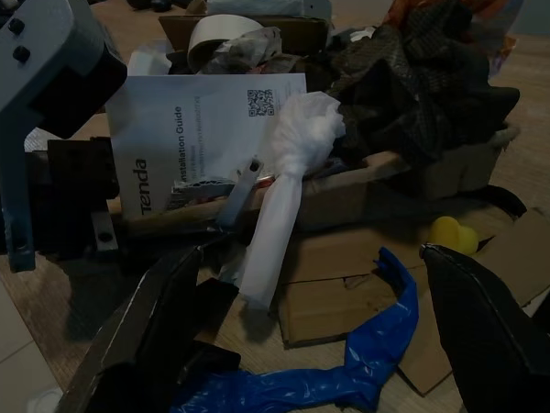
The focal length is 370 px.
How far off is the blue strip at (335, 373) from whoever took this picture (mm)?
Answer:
178 millimetres
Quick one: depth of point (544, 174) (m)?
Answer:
0.312 metres
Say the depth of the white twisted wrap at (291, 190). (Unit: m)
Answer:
0.214 metres
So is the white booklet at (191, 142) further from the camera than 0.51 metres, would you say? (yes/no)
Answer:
no
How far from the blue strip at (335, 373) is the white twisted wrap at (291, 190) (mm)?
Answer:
99 millimetres
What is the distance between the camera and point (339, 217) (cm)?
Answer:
24.6 centimetres
